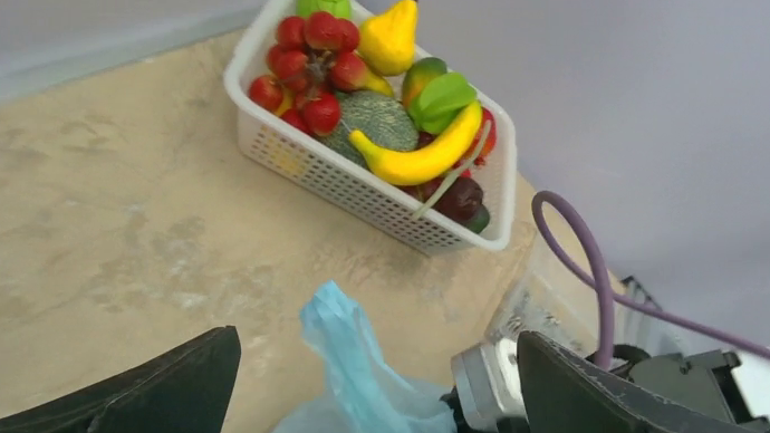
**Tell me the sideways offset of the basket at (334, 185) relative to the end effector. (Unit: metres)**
0.065 metres left, roughly.

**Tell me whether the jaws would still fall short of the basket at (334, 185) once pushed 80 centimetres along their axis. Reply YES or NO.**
NO.

